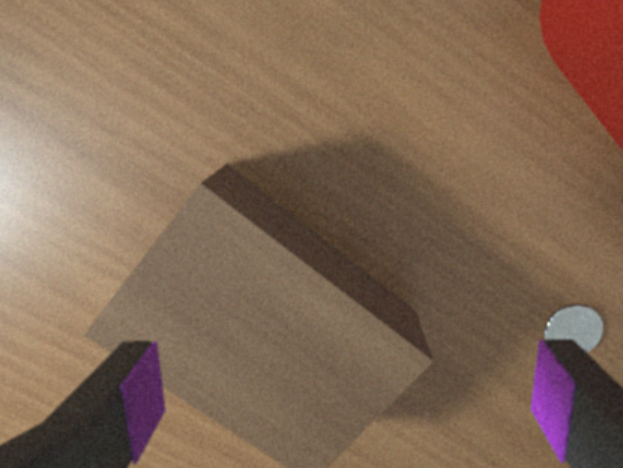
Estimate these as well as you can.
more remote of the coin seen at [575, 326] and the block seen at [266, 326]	the coin
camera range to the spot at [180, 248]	0.15 m
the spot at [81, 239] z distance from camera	0.19 m
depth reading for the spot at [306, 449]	0.17 m
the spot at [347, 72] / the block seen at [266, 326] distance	0.09 m
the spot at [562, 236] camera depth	0.18 m
